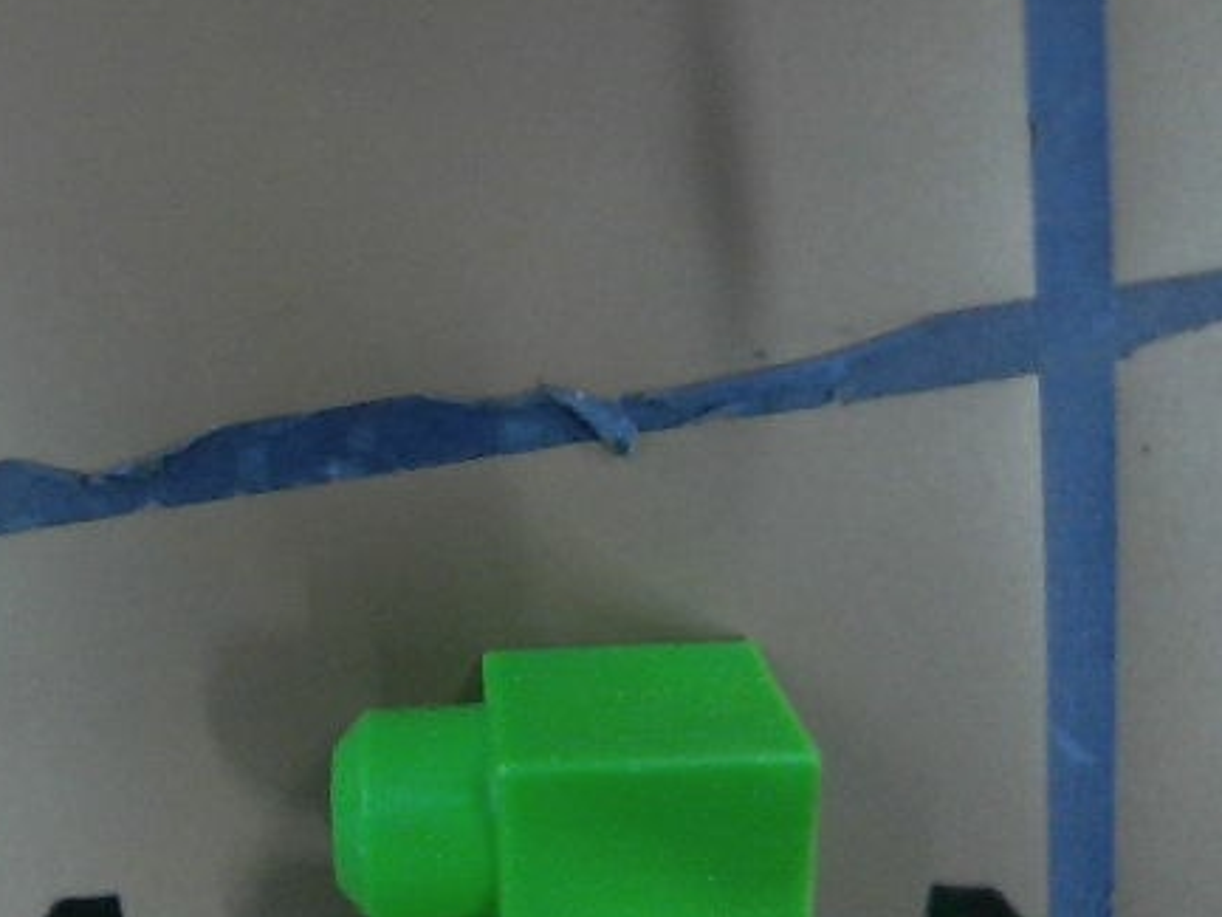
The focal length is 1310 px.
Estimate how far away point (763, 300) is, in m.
0.167
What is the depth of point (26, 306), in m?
0.165
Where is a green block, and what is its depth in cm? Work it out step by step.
Position in the image: (574, 859)
Opposite edges: (342, 885), (811, 885)
Apparent size = 811 - 342 = 469 px
Real size ~ 5.6 cm
Depth = focal length * real size / apparent size = 1310 * 5.6 / 469 = 15.6 cm
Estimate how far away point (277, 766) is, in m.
0.186
